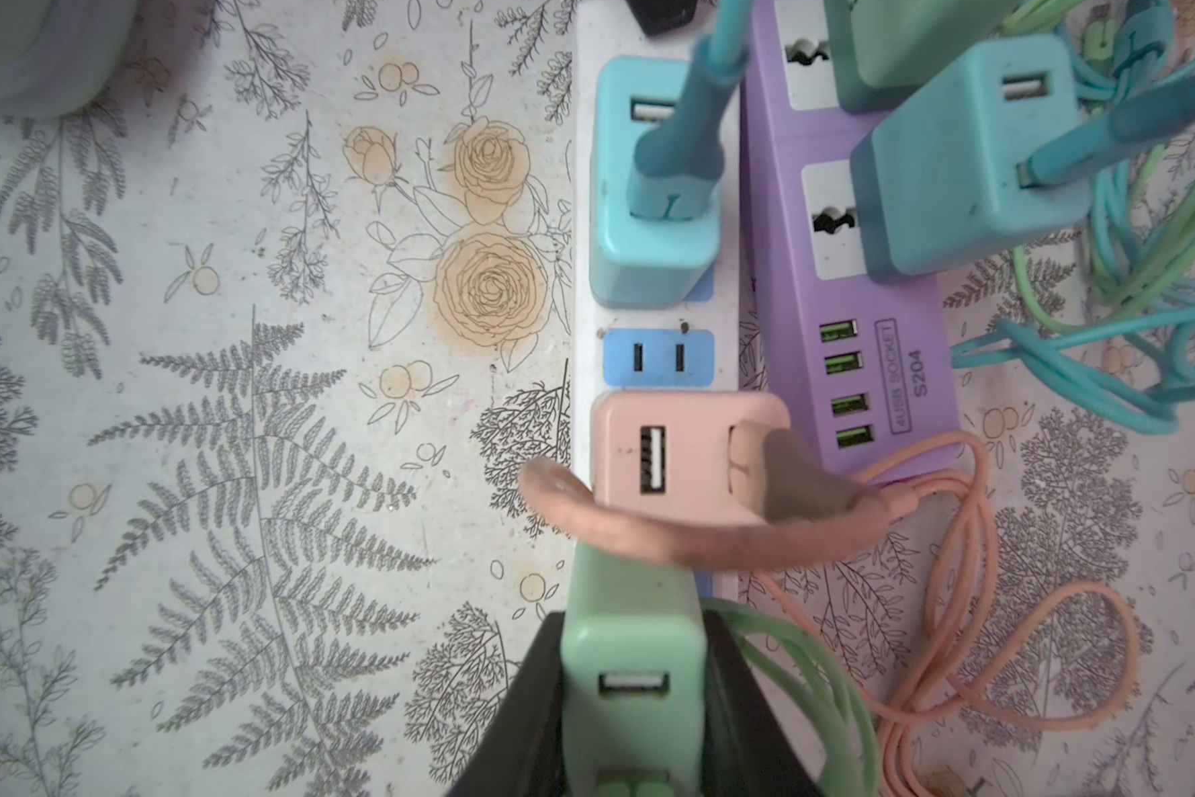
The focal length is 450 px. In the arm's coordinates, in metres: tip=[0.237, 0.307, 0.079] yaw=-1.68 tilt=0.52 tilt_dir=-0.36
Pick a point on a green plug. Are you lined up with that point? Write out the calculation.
Green plug: at (629, 681)
Where the gripper would land: (628, 641)
Error right in the image ≈ -0.002 m
Error up in the image ≈ 0.002 m
Image right, in the arm's axes = (cos(yaw), sin(yaw)) = (cos(-1.68), sin(-1.68)) = (-0.109, -0.994)
Image up, in the arm's axes = (-sin(yaw), cos(yaw)) = (0.994, -0.109)
Move = error right × image right + error up × image up = -0.002 × (-0.109, -0.994) + 0.002 × (0.994, -0.109) = (0.002, 0.002) m
New position = tip + move = (0.237, 0.307) + (0.002, 0.002) = (0.239, 0.309) m
Length of the move = √(0.002² + 0.002²) = 0.003 m
Lined up (within 0.02 m)? 0.003 < 0.02, so yes
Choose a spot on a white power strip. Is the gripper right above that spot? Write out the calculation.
White power strip: at (588, 341)
Where the gripper would land: (628, 641)
Error right in the image ≈ -0.006 m
Error up in the image ≈ 0.064 m
Image right, in the arm's axes = (cos(yaw), sin(yaw)) = (cos(-1.68), sin(-1.68)) = (-0.109, -0.994)
Image up, in the arm's axes = (-sin(yaw), cos(yaw)) = (0.994, -0.109)
Move = error right × image right + error up × image up = -0.006 × (-0.109, -0.994) + 0.064 × (0.994, -0.109) = (0.064, -0.001) m
New position = tip + move = (0.237, 0.307) + (0.064, -0.001) = (0.301, 0.306) m
Length of the move = √(0.064² + (-0.001)²) = 0.064 m
Lined up (within 0.02 m)? 0.064 ≥ 0.02, so no
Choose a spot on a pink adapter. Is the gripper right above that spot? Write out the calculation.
Pink adapter: at (687, 458)
Where the gripper would land: (628, 641)
Error right in the image ≈ 0.012 m
Error up in the image ≈ 0.036 m
Image right, in the arm's axes = (cos(yaw), sin(yaw)) = (cos(-1.68), sin(-1.68)) = (-0.109, -0.994)
Image up, in the arm's axes = (-sin(yaw), cos(yaw)) = (0.994, -0.109)
Move = error right × image right + error up × image up = 0.012 × (-0.109, -0.994) + 0.036 × (0.994, -0.109) = (0.034, -0.016) m
New position = tip + move = (0.237, 0.307) + (0.034, -0.016) = (0.271, 0.291) m
Length of the move = √(0.034² + (-0.016)²) = 0.038 m
Lined up (within 0.02 m)? 0.038 ≥ 0.02, so no
